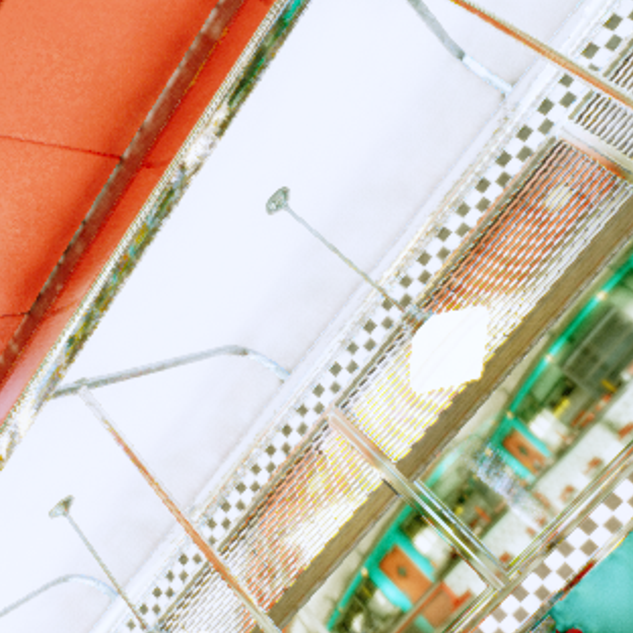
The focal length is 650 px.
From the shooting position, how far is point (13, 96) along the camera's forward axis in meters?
1.51

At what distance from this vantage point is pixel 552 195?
3.36 m

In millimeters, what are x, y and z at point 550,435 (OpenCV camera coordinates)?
(1152, 555, 3505)

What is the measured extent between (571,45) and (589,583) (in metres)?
2.59

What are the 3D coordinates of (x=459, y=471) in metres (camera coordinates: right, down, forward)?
(0.74, 0.78, 3.71)

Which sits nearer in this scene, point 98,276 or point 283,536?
point 98,276

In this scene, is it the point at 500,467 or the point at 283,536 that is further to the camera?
the point at 283,536

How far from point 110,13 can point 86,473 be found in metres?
2.56

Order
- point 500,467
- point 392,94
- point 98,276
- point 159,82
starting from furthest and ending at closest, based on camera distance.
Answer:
point 500,467
point 392,94
point 98,276
point 159,82

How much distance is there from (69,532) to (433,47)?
3342 mm

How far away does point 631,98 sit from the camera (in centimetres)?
175

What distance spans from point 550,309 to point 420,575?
1616 mm

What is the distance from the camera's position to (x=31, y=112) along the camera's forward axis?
1.59 metres

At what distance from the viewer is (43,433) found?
2.75 metres

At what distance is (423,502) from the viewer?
378 cm

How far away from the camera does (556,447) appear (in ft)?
11.5

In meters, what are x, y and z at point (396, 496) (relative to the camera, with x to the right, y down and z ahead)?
(0.41, 0.93, 3.79)

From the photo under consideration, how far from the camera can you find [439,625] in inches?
151

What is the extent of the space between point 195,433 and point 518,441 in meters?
1.84

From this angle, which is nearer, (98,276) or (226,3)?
(226,3)

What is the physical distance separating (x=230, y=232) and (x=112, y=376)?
0.80m

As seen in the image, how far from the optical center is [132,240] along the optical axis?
2.02 metres

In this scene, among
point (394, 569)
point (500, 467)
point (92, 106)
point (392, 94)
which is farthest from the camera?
point (394, 569)
